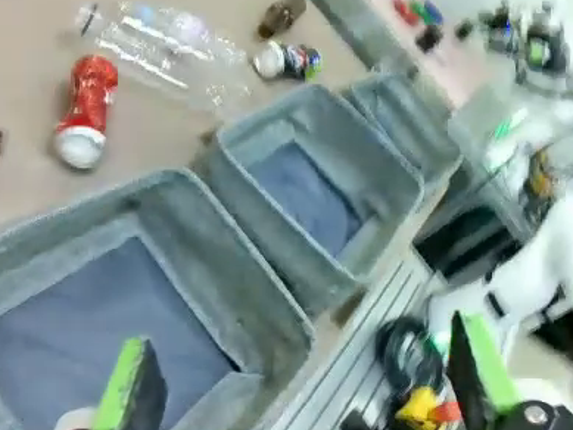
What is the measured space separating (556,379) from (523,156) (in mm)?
1326

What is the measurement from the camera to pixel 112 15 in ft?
2.15

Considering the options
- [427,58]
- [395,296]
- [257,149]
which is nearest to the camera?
[257,149]

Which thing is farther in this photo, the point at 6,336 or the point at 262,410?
the point at 262,410

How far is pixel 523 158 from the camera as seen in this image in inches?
86.56

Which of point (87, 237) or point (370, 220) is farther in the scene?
point (370, 220)

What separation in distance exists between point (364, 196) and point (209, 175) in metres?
0.30

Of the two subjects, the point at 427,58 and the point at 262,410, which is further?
the point at 427,58

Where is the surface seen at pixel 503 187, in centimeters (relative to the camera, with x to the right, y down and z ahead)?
(86.6, -10.5, 201.6)

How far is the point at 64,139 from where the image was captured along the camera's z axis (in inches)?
18.29

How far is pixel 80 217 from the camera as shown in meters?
0.41

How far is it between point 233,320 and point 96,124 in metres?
0.23

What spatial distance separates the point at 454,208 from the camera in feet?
7.14

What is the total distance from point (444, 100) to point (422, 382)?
4.654 ft

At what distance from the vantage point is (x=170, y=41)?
2.330 feet

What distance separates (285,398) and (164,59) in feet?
1.54

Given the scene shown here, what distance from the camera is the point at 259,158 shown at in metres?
0.69

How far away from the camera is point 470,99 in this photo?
2.24 meters

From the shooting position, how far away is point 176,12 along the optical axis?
749mm

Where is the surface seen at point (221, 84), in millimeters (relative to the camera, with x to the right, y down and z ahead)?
(-92, -185, 741)

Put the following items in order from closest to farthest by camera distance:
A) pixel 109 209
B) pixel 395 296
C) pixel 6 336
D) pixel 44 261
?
1. pixel 6 336
2. pixel 44 261
3. pixel 109 209
4. pixel 395 296

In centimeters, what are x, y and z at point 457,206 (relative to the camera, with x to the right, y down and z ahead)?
(72.0, -3.1, 217.4)

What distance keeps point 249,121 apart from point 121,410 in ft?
1.75
